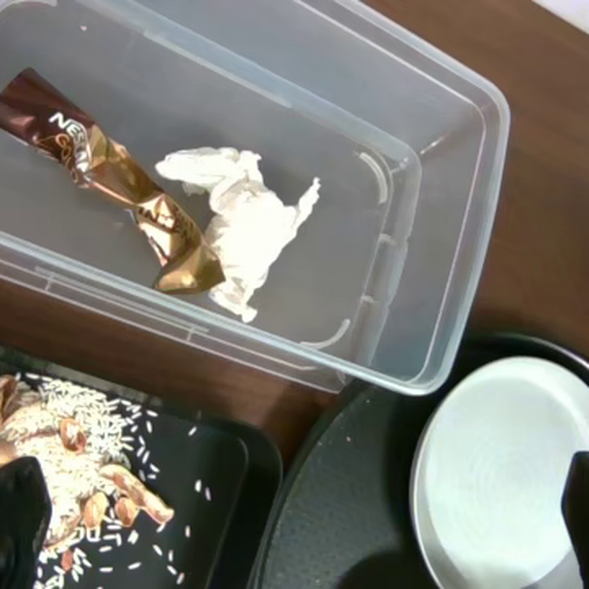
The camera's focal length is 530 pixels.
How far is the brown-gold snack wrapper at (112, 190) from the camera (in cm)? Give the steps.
Real span ≈ 14.6 cm
Edge pixels: (7, 86), (210, 287)
Span in the image = √((210 − 7)² + (287 − 86)²) = 286 px
Depth = focal length × real span / span in the image = 530 × 14.6 / 286 = 27.1 cm
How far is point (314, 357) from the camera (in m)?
0.26
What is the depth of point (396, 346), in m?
0.32
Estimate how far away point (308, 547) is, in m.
0.34
